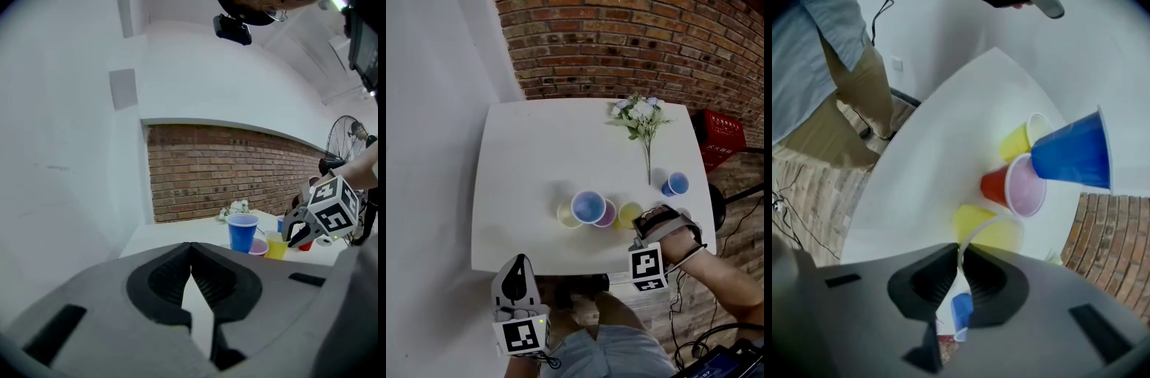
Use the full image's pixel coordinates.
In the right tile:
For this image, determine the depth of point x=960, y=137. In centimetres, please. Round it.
Maybe 16 cm.
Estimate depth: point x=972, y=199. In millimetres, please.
Roughly 175 mm from the viewpoint.
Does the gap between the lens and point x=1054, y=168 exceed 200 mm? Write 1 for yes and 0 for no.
0
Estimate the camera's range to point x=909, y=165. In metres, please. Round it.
It's roughly 0.14 m from the lens.
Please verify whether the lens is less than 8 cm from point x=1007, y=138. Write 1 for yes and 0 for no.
0
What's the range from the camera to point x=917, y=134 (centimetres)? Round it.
I'd say 14 cm.
